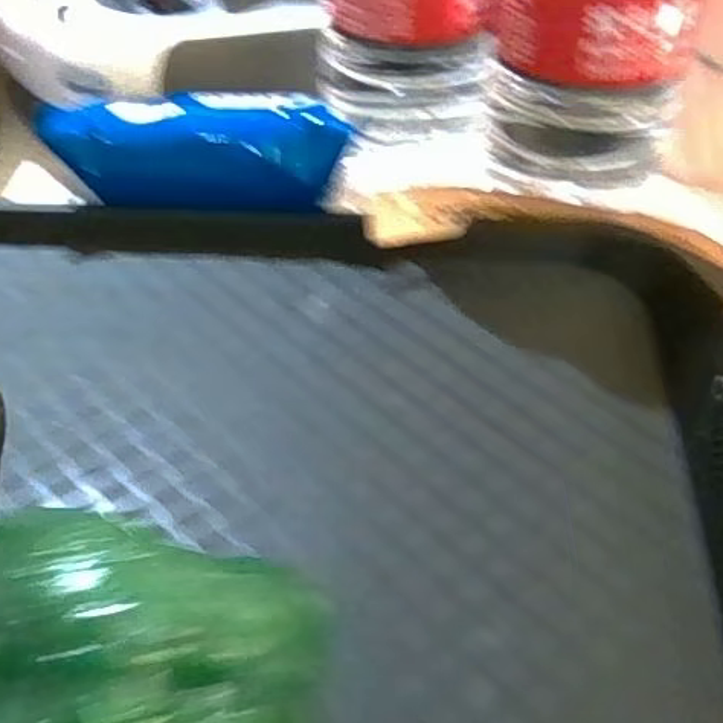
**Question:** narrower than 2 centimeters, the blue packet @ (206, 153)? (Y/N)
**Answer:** N

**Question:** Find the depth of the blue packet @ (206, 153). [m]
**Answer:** approx. 0.35 meters

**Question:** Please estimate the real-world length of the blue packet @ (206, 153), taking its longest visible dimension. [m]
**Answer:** approx. 0.10 meters

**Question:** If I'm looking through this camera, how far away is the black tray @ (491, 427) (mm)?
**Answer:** approx. 291 millimeters

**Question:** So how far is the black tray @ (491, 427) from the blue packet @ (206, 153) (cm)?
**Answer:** approx. 14 centimeters

